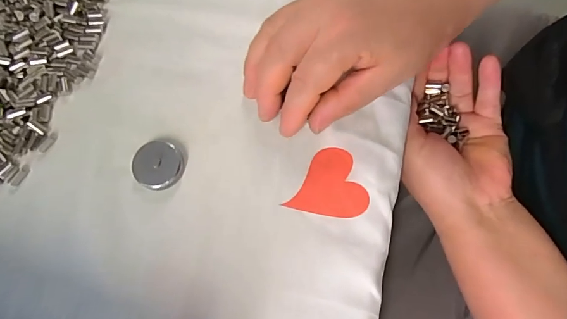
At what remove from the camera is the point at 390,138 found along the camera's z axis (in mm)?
239

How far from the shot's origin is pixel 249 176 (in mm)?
237

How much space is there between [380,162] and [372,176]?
10 mm

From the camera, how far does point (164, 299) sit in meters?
0.21

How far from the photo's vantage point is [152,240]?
0.732 feet

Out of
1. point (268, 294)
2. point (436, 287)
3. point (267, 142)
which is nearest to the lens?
point (268, 294)

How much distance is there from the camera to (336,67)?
8.02 inches

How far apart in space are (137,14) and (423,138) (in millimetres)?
214

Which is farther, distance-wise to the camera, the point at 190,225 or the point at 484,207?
the point at 484,207

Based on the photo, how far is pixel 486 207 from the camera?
252mm

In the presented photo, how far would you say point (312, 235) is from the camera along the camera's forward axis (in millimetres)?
225

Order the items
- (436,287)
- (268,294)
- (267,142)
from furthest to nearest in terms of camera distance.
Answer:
(436,287) → (267,142) → (268,294)

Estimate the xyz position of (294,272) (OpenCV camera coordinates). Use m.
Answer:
(0.006, 0.064, 0.221)

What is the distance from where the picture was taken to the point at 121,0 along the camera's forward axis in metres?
0.27

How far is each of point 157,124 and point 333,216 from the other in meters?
0.12

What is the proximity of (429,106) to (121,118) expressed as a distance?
0.21 metres

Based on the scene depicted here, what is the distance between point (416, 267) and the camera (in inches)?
13.88

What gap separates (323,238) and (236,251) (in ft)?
0.17

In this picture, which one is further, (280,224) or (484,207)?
(484,207)

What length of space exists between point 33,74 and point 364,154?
219 mm

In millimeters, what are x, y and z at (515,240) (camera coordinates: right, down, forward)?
(145, 51, 243)

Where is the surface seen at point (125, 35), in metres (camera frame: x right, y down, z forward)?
(-0.107, -0.084, 0.263)

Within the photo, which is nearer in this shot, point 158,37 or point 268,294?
point 268,294
